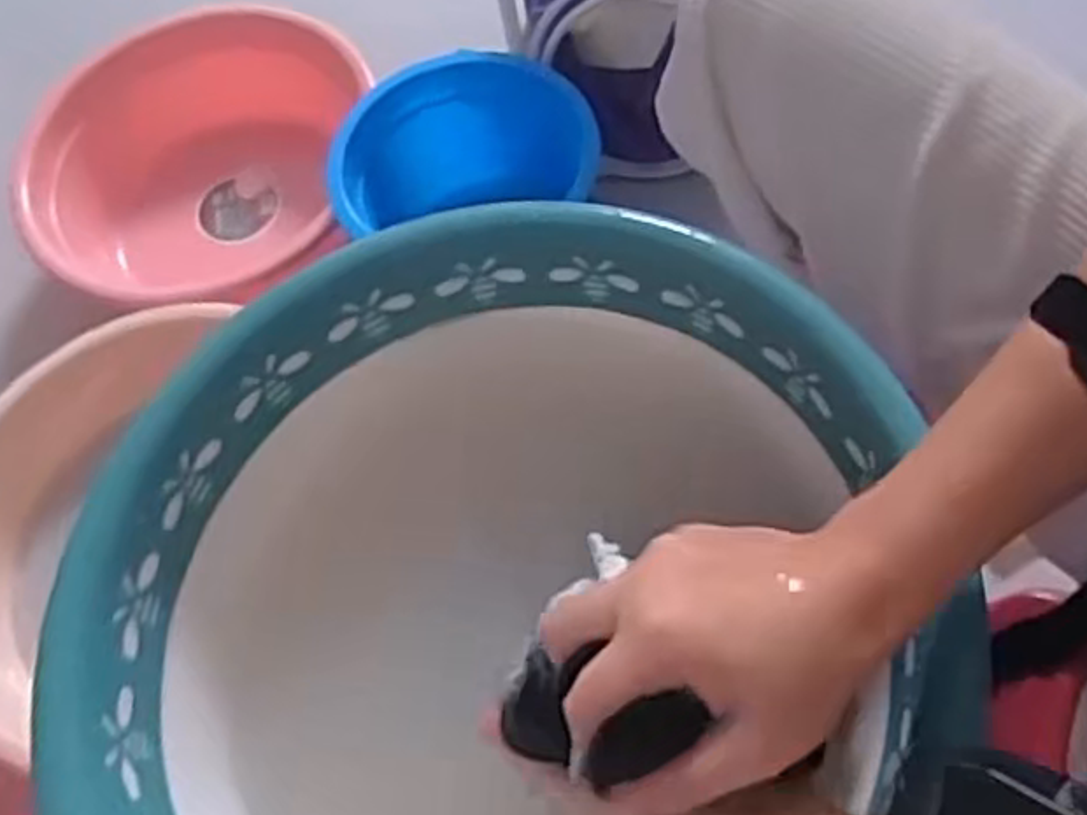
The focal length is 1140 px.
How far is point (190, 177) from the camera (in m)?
0.916
